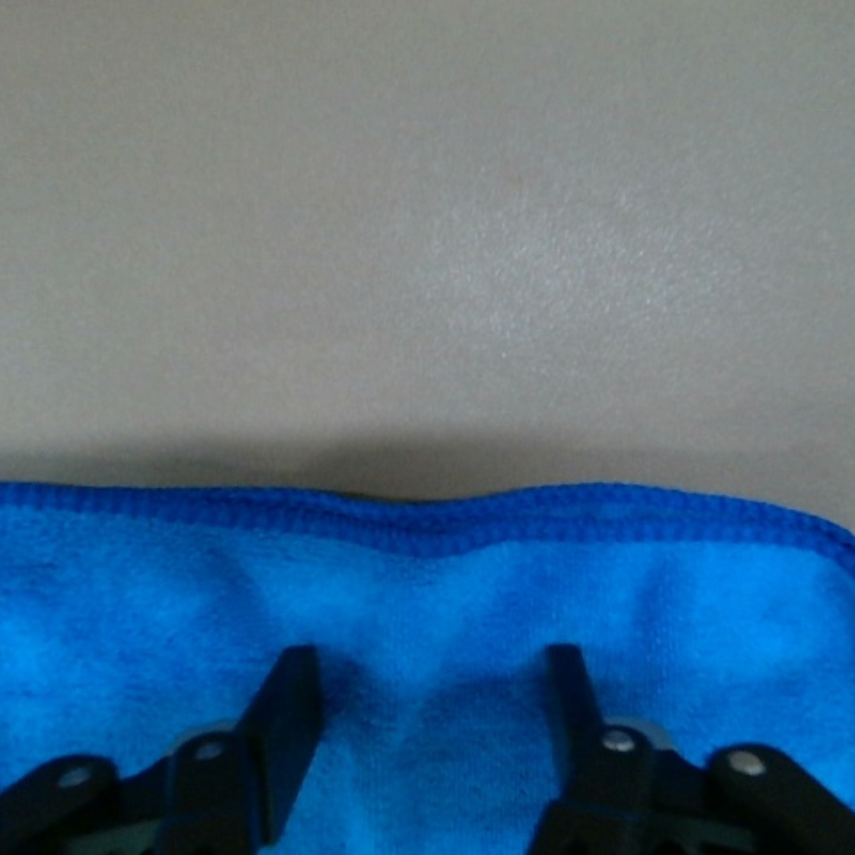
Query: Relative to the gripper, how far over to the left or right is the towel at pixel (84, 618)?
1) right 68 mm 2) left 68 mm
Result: 2
